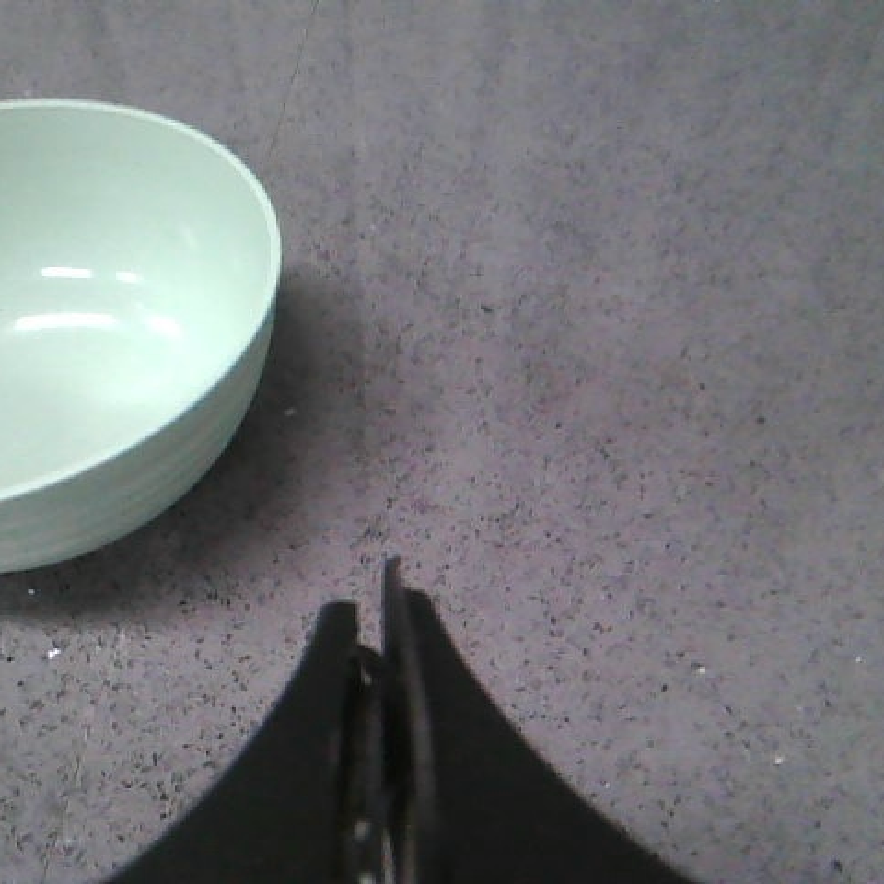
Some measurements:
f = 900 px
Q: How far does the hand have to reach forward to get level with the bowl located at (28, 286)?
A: Around 28.4 cm
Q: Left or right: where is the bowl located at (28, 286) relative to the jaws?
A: Left
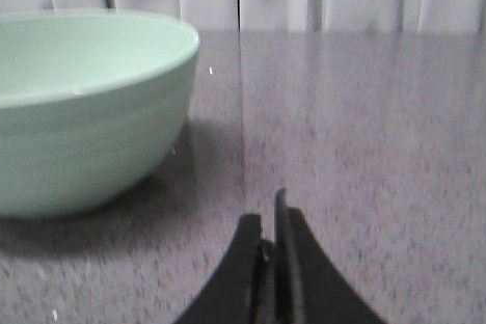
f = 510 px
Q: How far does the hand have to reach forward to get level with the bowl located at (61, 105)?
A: Around 12.7 cm
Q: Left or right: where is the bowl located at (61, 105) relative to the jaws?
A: Left
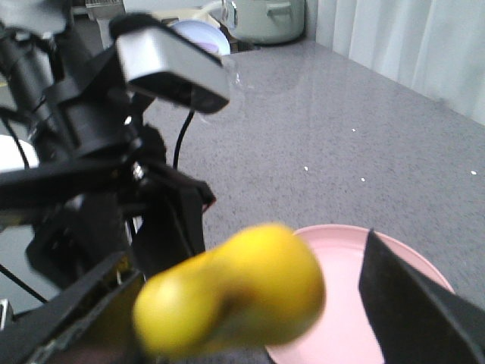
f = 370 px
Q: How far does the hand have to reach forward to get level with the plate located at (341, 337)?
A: Around 17.4 cm
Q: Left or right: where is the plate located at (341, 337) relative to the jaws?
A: Right
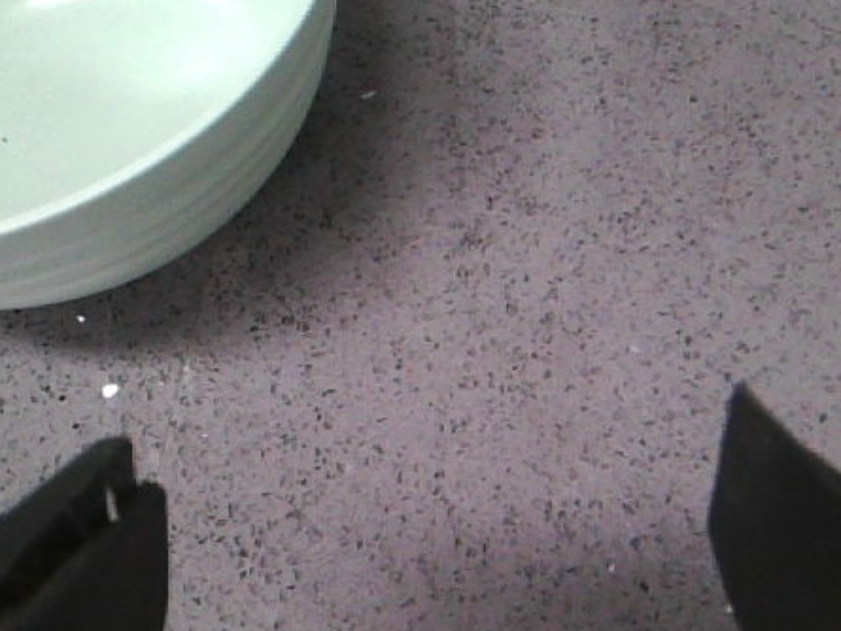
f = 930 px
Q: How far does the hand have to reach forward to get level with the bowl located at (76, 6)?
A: Around 24.5 cm
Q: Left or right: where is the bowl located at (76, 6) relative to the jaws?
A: Left
